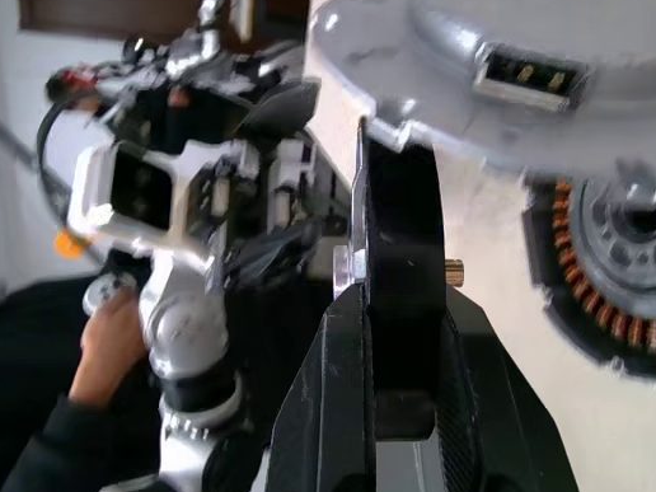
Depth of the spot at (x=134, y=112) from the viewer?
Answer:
Depth: 27cm.
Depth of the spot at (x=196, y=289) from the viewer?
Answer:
Depth: 32cm.
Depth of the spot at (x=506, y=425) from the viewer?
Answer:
Depth: 7cm.
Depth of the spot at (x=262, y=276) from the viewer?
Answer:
Depth: 22cm.
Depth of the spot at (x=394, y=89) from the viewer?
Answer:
Depth: 7cm.
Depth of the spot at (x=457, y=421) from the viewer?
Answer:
Depth: 7cm.
